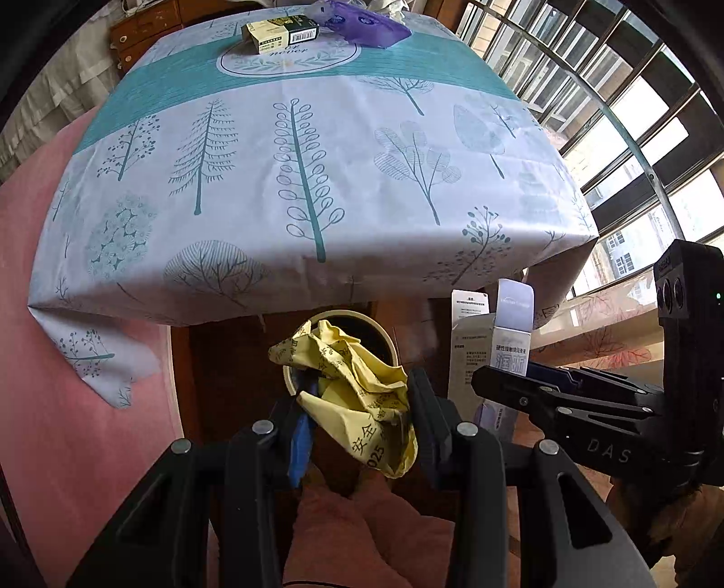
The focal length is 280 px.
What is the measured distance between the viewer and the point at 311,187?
0.625 ft

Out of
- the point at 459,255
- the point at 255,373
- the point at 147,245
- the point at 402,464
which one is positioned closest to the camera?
the point at 402,464

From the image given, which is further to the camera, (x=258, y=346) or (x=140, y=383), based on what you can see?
(x=258, y=346)

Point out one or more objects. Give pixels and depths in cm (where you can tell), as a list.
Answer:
- crumpled yellow paper (357,385): 10.6 cm
- pink cover (68,407)
- barred window (634,113)
- table (307,158): 19.7 cm
- round yellow-rimmed trash bin (385,334): 57.4 cm
- wooden dresser (150,27)

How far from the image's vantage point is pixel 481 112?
253 mm

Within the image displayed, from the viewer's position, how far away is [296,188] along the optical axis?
0.19 m

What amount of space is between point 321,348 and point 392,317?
2.542 feet

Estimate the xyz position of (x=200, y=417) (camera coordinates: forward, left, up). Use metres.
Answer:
(0.605, 0.423, -0.295)

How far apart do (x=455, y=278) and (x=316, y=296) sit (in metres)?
0.15

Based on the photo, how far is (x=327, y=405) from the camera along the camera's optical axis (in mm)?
87

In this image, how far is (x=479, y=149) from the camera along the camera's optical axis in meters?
0.23

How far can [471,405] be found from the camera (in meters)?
0.16

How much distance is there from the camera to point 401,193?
7.85 inches

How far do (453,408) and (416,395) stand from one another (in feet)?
0.05

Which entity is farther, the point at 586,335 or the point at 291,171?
the point at 586,335

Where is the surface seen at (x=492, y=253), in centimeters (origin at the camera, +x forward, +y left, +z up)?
(23.1, -12.0, 4.7)

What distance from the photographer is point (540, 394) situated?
4.25 inches

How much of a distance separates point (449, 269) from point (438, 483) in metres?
0.21
